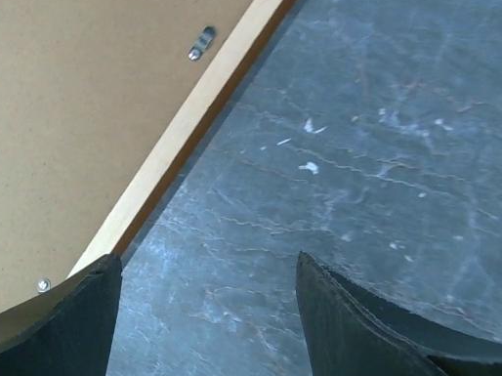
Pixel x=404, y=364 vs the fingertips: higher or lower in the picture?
lower
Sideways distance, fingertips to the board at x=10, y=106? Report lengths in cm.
left by 14.1 centimetres
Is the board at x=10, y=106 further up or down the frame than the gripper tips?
up
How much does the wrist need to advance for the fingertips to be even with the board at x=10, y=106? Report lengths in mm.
about 164 millimetres
